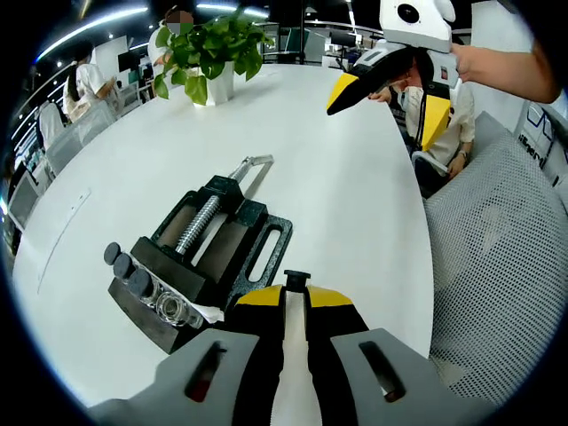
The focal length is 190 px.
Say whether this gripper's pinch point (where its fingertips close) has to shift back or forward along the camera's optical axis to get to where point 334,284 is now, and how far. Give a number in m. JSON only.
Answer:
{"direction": "forward", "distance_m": 0.036}

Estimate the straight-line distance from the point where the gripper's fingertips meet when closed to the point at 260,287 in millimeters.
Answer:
38

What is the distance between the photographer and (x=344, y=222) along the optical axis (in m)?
0.197

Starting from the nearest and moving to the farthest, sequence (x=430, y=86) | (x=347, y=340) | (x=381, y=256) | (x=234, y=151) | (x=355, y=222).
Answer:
(x=347, y=340)
(x=430, y=86)
(x=381, y=256)
(x=355, y=222)
(x=234, y=151)

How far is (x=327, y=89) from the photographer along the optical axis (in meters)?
0.600

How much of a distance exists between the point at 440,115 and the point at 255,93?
1.905 ft

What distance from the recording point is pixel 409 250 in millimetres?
173

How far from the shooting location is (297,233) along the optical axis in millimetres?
186

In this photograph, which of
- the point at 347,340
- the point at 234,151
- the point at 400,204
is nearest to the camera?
the point at 347,340

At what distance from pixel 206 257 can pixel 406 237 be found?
8.04 inches

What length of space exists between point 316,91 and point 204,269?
638mm

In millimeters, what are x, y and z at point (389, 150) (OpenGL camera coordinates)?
(184, 109, -312)

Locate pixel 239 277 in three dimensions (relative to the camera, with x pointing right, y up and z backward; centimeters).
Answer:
(-4.4, -5.7, -14.4)

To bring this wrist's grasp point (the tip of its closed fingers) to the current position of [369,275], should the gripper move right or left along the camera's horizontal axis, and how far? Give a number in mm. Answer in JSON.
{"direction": "right", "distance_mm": 68}

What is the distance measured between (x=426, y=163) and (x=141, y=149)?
1.064m

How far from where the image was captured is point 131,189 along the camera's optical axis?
0.225 metres

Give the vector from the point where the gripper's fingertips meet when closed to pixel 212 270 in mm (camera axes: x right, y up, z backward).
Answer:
(-63, 12, -11)

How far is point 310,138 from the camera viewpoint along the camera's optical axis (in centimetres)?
31.8

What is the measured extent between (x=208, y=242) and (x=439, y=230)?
265mm

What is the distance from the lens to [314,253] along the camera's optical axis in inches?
6.79

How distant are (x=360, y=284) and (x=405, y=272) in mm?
52

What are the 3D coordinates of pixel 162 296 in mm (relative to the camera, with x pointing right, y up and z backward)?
(-80, -55, -87)

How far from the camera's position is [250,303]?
0.291 ft

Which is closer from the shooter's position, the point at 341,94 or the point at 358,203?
the point at 341,94

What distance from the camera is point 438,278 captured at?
163mm

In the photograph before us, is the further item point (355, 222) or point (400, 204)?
point (400, 204)
